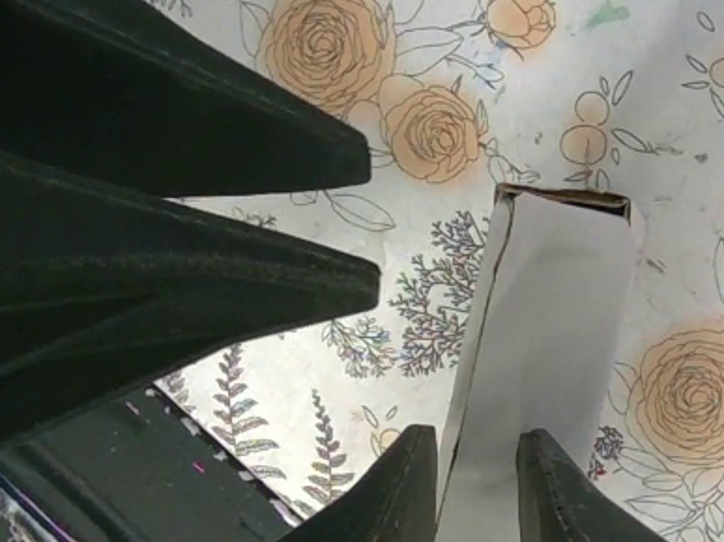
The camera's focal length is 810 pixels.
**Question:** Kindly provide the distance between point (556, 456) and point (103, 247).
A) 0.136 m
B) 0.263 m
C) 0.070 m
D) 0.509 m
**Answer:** C) 0.070 m

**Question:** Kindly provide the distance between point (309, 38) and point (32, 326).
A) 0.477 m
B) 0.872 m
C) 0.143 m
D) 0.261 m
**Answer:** C) 0.143 m

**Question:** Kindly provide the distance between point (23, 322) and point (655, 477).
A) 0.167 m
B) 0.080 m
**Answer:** A) 0.167 m

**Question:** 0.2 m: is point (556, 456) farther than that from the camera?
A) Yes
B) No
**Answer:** B) No

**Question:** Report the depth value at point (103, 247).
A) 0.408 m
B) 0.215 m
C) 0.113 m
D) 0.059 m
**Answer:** C) 0.113 m

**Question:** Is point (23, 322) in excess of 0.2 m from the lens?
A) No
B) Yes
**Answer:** A) No

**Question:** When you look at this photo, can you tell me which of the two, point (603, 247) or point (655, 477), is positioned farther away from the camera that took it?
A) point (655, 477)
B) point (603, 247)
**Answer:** A) point (655, 477)

